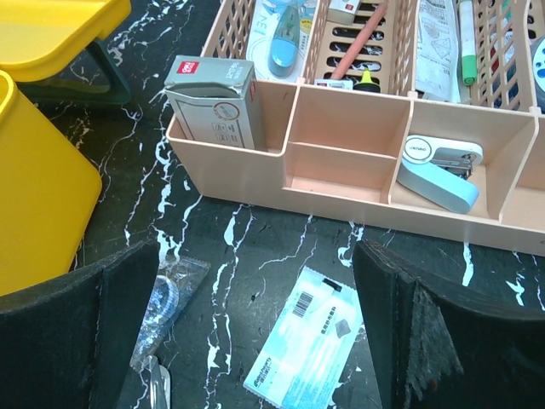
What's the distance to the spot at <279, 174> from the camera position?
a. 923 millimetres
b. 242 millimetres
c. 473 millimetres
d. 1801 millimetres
b
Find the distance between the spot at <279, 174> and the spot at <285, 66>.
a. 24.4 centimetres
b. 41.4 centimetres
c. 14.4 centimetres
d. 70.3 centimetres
c
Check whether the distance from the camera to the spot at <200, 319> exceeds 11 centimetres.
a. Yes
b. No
a
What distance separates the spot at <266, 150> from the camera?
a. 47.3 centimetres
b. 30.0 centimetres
b
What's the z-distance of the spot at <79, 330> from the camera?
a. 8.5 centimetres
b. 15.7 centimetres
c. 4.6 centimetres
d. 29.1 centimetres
a
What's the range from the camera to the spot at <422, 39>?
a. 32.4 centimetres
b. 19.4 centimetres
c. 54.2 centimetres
a
